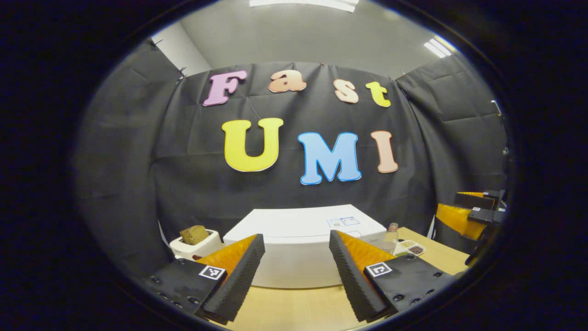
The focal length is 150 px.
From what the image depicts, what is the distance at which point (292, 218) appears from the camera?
0.458 meters

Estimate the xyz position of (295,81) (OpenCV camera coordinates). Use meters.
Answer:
(0.010, -0.710, 0.886)

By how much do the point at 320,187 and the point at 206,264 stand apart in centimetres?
74.1

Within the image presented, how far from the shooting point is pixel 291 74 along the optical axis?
2.931ft

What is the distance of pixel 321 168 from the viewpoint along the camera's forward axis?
0.793 metres

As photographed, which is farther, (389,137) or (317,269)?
(389,137)

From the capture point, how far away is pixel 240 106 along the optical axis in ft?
2.660

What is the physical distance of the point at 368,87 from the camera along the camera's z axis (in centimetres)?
94.8

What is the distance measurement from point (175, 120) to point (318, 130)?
0.969 meters

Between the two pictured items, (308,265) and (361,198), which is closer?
(308,265)

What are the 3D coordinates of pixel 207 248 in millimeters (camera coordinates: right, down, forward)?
(-326, 343, 400)

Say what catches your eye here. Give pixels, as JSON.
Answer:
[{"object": "pale grey wall", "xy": [303, 37]}]

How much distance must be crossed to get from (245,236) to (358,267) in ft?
1.044

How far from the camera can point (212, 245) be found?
447mm

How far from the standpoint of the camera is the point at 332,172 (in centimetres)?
79.1

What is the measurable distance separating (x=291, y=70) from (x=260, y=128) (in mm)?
637

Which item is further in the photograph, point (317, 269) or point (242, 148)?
point (242, 148)

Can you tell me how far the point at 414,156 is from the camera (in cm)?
81.6
